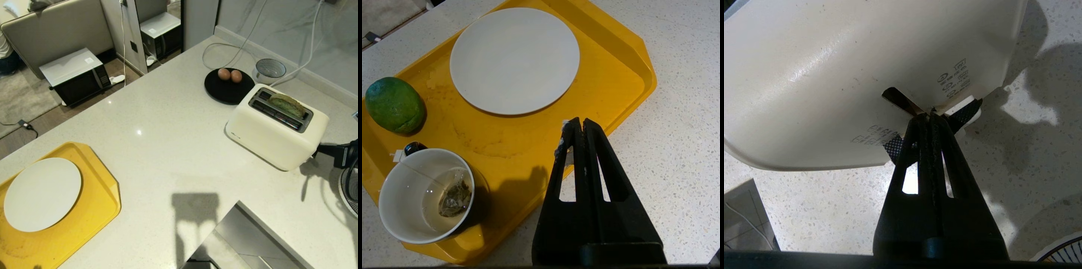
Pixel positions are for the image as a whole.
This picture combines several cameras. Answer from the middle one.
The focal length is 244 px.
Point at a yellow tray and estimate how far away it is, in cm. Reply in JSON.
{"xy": [618, 56], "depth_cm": 40.6}
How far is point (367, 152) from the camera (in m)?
0.327
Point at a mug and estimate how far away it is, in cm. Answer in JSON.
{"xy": [426, 194], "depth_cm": 27.2}
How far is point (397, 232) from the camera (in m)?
0.224
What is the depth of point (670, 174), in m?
0.336
